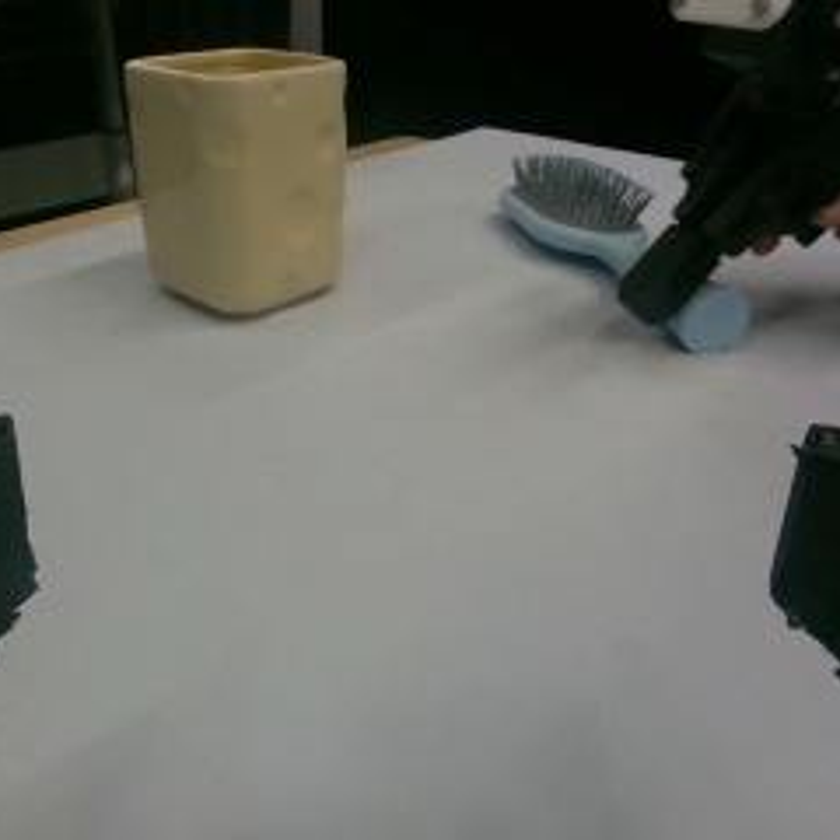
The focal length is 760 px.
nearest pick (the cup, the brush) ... The cup
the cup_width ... 10.0 centimetres
